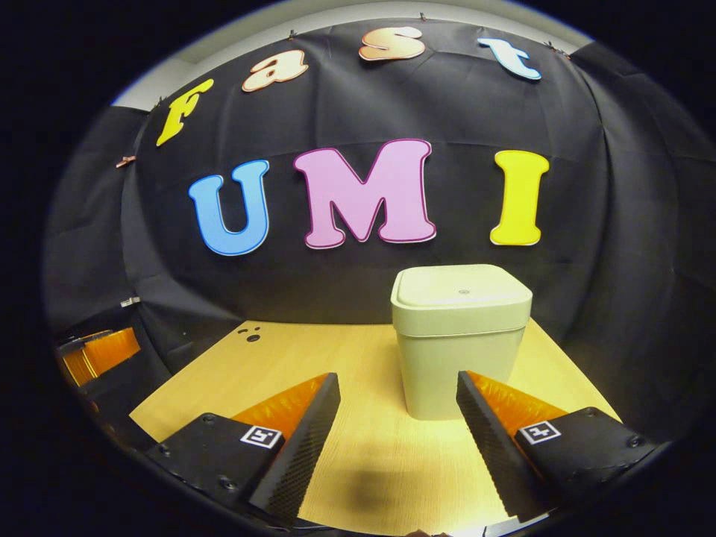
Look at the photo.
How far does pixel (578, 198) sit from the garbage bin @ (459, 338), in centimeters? 61
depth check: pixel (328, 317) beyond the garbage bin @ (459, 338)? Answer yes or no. Yes.
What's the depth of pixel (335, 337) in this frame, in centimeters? 75
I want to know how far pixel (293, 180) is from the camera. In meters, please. 0.58
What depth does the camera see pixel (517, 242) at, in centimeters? 54
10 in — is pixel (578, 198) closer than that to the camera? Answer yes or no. No.
